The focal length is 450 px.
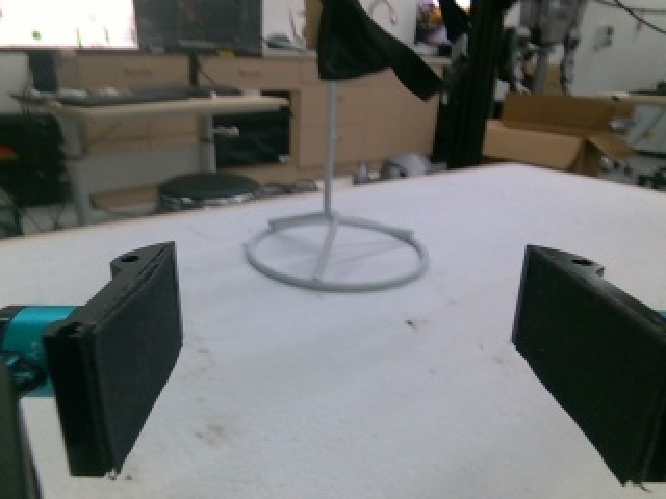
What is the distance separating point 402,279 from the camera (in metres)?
0.308

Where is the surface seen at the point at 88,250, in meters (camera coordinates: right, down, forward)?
(-0.186, 0.001, 0.332)

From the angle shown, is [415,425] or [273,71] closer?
[415,425]

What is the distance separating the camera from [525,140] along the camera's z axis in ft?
6.783

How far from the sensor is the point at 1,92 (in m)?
2.394

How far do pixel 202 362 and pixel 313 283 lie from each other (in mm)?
98

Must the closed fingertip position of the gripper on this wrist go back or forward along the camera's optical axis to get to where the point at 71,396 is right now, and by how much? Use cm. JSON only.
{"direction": "back", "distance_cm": 5.1}

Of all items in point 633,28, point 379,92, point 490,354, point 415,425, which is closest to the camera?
point 415,425

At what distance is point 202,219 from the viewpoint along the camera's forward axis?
1.346ft

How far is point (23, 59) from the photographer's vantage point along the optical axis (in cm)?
240.8

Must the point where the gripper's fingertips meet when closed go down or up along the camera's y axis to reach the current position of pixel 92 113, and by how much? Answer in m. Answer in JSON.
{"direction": "up", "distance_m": 0.387}

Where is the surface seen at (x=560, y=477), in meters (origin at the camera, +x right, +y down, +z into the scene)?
(0.082, 0.083, 0.168)

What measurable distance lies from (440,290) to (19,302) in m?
0.261

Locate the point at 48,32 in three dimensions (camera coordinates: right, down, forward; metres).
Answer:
(-0.900, -0.690, 1.366)

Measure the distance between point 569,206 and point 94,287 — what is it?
47.1cm

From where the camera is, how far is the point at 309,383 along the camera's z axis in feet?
0.680

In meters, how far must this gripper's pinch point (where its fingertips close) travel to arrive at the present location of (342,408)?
0.100

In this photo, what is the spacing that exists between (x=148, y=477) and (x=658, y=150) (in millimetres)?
5343

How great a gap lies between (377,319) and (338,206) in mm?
218

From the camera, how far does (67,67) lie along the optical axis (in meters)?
2.144

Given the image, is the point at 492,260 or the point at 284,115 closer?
the point at 492,260

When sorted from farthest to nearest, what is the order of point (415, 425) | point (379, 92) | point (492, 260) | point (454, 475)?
point (379, 92) → point (492, 260) → point (415, 425) → point (454, 475)

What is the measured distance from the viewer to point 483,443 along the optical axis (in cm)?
18.1

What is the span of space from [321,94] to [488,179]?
8.373ft

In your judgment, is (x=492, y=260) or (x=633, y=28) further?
(x=633, y=28)

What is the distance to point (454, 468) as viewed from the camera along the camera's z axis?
168mm

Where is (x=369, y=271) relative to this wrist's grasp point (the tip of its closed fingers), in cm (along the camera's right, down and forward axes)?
(2.3, 0.8, 21.1)
